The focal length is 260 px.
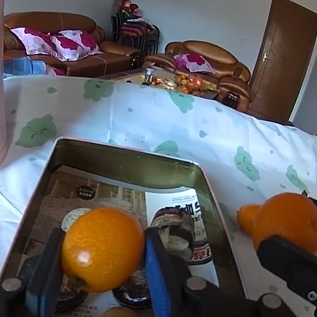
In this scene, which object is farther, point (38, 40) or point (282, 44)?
point (282, 44)

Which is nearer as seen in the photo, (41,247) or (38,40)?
(41,247)

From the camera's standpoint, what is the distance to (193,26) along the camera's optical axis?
12.701 ft

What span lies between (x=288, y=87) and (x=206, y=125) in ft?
14.004

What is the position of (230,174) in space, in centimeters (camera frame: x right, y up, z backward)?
(10.8, -2.2, -37.2)

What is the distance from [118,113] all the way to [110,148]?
0.403 feet

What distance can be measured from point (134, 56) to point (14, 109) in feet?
10.895

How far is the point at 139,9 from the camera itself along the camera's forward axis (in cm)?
396.2

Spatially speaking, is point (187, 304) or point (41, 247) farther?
point (41, 247)

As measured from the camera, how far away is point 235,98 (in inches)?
126.04

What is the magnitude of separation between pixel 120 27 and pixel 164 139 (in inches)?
154.45

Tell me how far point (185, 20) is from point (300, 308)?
4.424 metres

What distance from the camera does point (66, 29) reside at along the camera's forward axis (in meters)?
2.665

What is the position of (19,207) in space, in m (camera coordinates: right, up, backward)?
(-0.123, -0.044, -0.203)

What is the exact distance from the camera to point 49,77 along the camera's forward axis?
0.351m

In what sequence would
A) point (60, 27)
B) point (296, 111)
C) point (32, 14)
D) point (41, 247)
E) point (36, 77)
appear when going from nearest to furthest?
point (41, 247) → point (36, 77) → point (32, 14) → point (60, 27) → point (296, 111)

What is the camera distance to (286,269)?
105 millimetres

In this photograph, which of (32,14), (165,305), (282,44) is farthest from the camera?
(282,44)

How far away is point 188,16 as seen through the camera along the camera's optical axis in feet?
12.553

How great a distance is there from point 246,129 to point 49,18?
2867 millimetres

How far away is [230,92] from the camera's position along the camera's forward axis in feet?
10.578

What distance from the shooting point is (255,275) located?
0.713 feet

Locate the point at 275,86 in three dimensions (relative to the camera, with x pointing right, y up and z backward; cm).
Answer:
(204.1, 121.3, -394.3)
